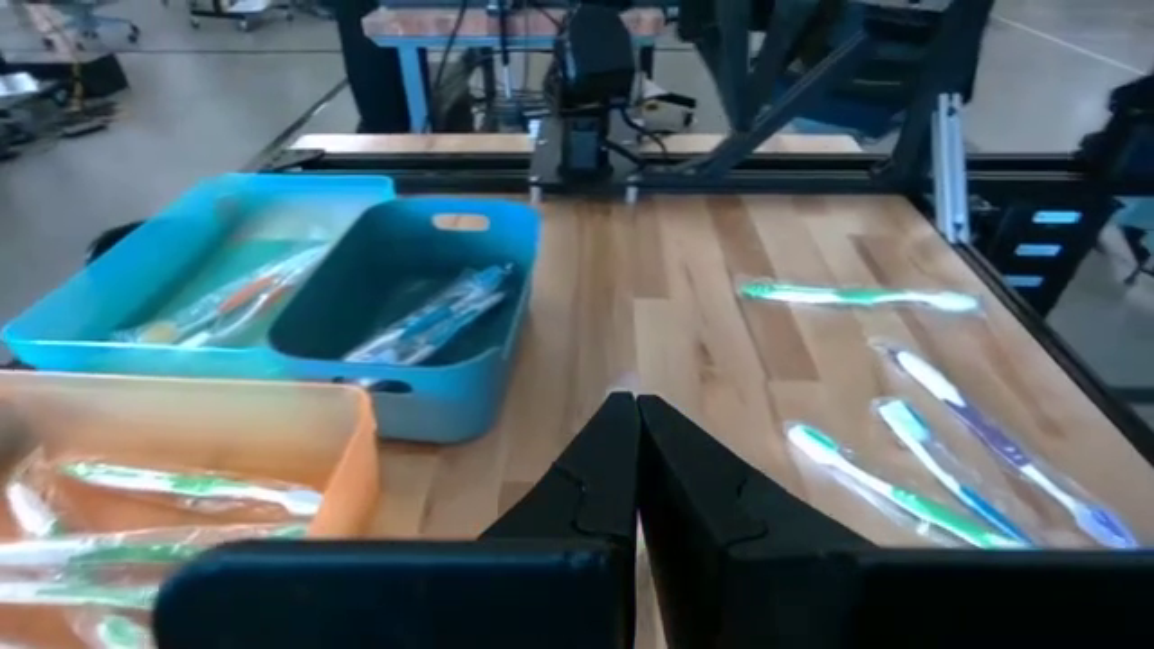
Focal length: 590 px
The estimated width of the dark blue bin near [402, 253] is 16 centimeters.
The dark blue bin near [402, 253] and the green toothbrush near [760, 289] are 31 centimeters apart.
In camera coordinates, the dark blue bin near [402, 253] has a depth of 50 centimeters.
